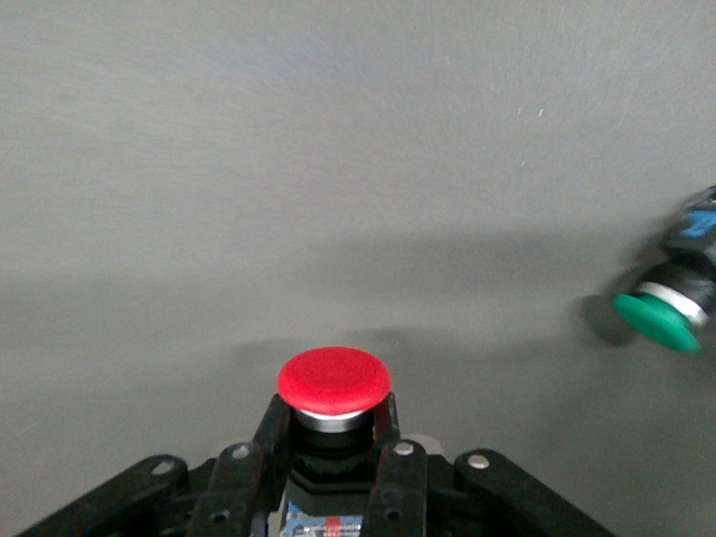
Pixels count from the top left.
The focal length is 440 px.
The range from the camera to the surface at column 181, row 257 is 20.5 cm.
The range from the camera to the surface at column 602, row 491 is 24.8 cm.
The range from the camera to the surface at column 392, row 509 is 8.7 cm.
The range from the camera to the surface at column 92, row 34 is 18.1 cm.
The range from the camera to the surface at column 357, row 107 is 19.3 cm.
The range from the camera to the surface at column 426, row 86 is 19.3 cm.
